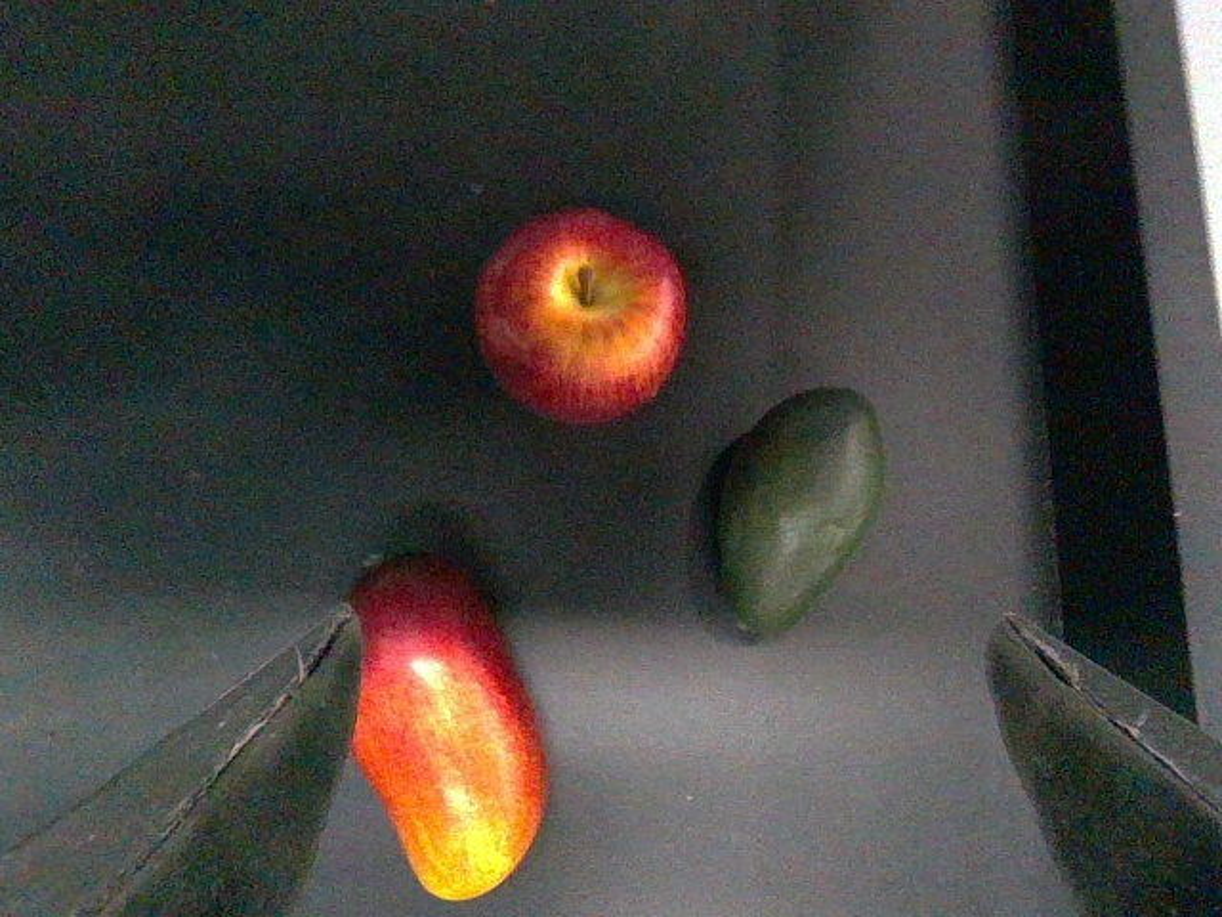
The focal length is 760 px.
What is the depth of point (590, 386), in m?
0.282
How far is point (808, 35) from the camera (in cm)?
37.8
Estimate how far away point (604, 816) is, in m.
0.293
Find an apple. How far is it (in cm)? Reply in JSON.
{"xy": [579, 316], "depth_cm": 27.8}
